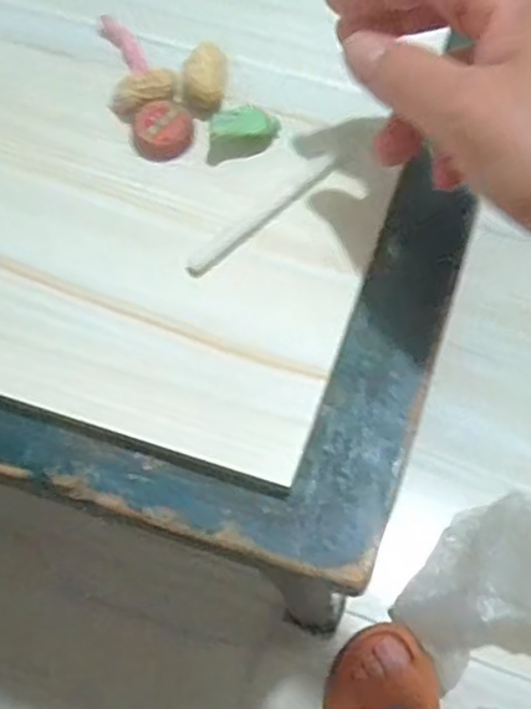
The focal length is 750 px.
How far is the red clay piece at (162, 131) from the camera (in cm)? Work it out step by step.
Opposite edges: (131, 130), (195, 130)
True size ≈ 2.7 cm
Size in the image = 195 - 131 = 64 px
Distance = focal length * true size / size in the image = 750 * 2.7 / 64 = 31.6 cm
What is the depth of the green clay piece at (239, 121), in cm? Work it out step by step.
Opposite edges: (208, 121), (279, 121)
True size ≈ 2.9 cm
Size in the image = 279 - 208 = 71 px
Distance = focal length * true size / size in the image = 750 * 2.9 / 71 = 30.6 cm
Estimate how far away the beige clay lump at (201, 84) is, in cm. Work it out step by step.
Opposite edges: (205, 41), (204, 117)
True size ≈ 3.3 cm
Size in the image = sqrt((205 - 204)^2 + (117 - 41)^2) = 76 px
Distance = focal length * true size / size in the image = 750 * 3.3 / 76 = 32.6 cm
